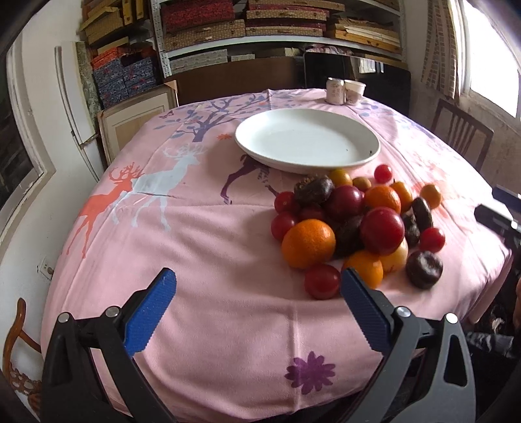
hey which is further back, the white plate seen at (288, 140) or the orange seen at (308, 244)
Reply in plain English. The white plate, by depth.
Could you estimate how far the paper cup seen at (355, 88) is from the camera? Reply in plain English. Somewhere near 50.7 cm.
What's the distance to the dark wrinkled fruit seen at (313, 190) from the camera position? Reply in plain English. 18.5 cm or so.
